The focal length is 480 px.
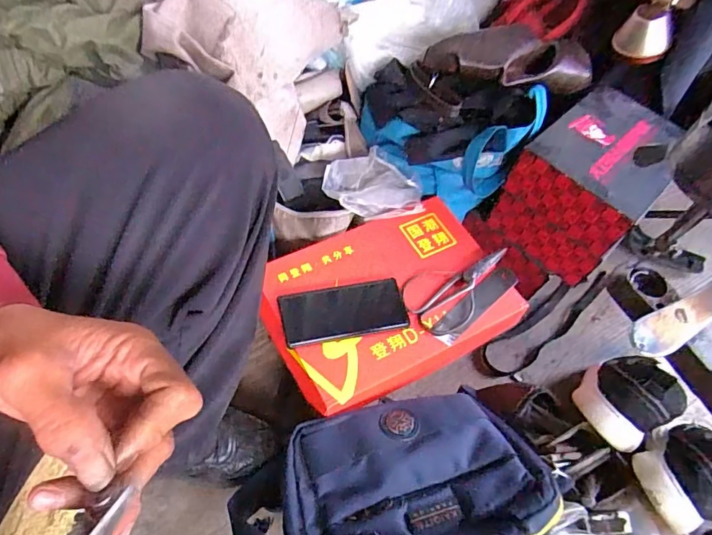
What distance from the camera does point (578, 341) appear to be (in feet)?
2.356

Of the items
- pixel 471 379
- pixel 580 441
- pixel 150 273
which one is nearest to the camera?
pixel 150 273

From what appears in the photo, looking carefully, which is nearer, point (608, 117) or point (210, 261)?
point (210, 261)

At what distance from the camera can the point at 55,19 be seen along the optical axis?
1.496 ft

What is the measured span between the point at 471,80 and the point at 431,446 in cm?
45.3

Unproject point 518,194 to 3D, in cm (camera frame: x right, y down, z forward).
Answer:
(21.4, -9.5, 66.2)

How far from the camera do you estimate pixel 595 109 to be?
671mm

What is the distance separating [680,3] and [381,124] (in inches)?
14.95

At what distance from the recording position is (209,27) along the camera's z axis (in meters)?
0.562

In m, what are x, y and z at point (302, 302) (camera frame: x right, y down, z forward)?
(-0.067, 0.043, 0.577)

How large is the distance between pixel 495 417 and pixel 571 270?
0.248 m

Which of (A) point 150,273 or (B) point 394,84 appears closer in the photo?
(A) point 150,273

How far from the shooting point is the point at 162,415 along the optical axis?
0.688 feet

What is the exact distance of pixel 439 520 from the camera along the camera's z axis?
1.528 feet

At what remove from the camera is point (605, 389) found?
1.809ft

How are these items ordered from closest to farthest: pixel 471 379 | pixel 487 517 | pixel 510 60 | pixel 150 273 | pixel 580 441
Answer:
pixel 150 273 → pixel 487 517 → pixel 580 441 → pixel 510 60 → pixel 471 379

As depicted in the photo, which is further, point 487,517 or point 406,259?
point 406,259

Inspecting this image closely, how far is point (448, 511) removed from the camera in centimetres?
47.1

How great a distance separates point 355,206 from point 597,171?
11.69 inches

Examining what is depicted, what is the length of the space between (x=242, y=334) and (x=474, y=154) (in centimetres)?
38.4

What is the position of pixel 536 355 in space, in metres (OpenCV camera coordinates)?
(0.260, 0.129, 0.704)

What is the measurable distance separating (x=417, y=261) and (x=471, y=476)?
0.883 ft

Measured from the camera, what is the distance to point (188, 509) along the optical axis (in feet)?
1.801
